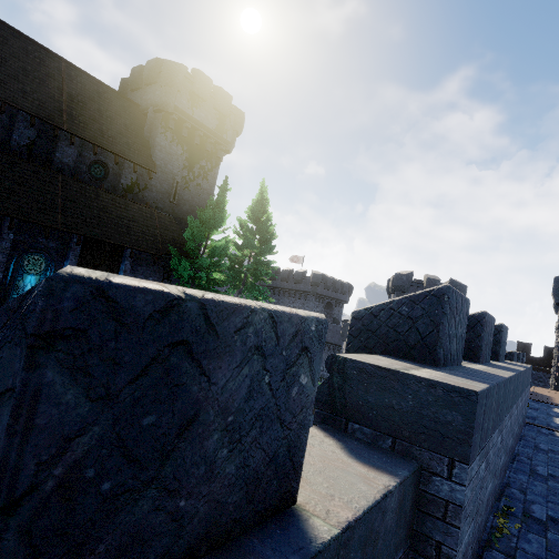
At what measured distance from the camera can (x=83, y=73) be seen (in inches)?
1005

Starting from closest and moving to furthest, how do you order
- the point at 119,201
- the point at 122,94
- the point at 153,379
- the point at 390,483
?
1. the point at 153,379
2. the point at 390,483
3. the point at 119,201
4. the point at 122,94

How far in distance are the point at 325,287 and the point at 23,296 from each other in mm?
51096

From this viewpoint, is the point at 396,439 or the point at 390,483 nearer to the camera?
the point at 390,483

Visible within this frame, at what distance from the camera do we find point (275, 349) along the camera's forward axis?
1598 mm

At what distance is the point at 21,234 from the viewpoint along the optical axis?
62.0 ft

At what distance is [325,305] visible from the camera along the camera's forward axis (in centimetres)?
5607

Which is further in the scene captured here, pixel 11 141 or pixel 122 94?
pixel 122 94

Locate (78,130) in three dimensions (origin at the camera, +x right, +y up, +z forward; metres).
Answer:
(-12.20, 9.14, 22.79)

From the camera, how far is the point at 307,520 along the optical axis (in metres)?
1.72

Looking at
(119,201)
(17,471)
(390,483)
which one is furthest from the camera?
(119,201)

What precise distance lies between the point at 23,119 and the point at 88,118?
3922 millimetres

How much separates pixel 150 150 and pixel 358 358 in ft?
92.0

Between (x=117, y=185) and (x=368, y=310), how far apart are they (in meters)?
24.8

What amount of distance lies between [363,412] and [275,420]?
169 cm

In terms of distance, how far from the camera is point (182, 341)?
1.22m

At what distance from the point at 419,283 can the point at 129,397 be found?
35788mm

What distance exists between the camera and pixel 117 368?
106 cm

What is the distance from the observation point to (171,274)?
25.5m

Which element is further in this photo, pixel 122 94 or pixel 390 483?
pixel 122 94

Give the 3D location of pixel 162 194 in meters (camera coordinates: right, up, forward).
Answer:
(-8.74, 6.44, 27.73)

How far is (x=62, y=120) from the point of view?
22.2 meters

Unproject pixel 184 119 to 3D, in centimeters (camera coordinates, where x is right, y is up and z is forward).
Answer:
(-715, 1231, 2787)
